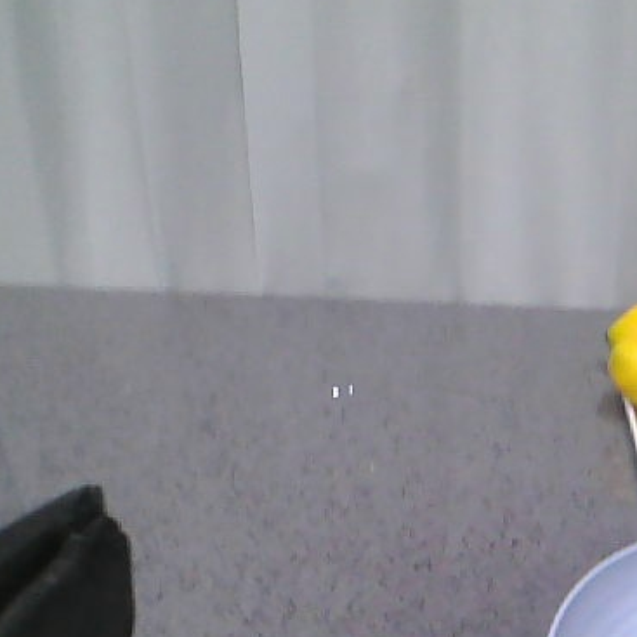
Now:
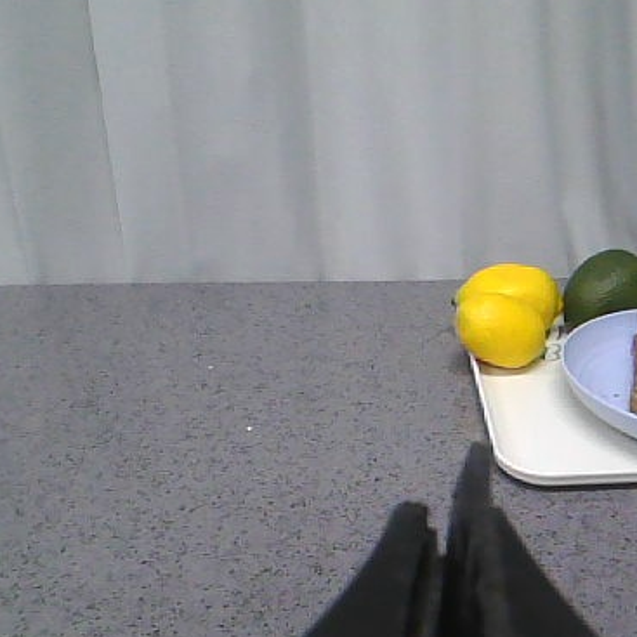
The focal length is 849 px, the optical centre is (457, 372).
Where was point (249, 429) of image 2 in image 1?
[372, 468]
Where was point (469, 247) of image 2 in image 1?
[623, 274]
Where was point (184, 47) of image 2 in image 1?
[334, 47]
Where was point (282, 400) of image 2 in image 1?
[409, 436]
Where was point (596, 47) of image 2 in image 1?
out of view
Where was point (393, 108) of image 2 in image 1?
[551, 118]
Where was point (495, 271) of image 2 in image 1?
out of view
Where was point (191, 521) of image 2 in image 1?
[302, 575]
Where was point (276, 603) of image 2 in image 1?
out of view
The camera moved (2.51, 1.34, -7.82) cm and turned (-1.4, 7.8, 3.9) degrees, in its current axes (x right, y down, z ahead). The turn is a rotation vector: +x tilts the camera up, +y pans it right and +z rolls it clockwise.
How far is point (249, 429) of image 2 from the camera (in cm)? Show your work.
In image 1: (372, 468)
Lens distortion: small
Corrected for the turn = (372, 468) rotated by (1.4, -7.8, -3.9) degrees = (260, 459)
Disparity in y = 459 - 429 = 30 px
Pixels from centre = 459 - 372 = 87 px
Depth = (focal length * move down - pixels from centre * move ahead) / disparity = (849 * 1.34 - 87 * (-7.82)) / 30 = (1137.66 - (-680.34)) / 30 = 1818 / 30 = 60.6 cm
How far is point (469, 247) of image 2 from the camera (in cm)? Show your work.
In image 1: (623, 274)
Lens distortion: small
Corrected for the turn = (623, 274) rotated by (1.4, -7.8, -3.9) degrees = (498, 248)
Disparity in x = 498 - 469 = 29 px
Pixels from centre = 498 - 457 = 41 px
Depth = (focal length * move right - pixels from centre * move ahead) / disparity = (849 * 2.51 - 41 * (-7.82)) / 29 = (2130.99 - (-320.62)) / 29 = 2451.61 / 29 = 84.5 cm
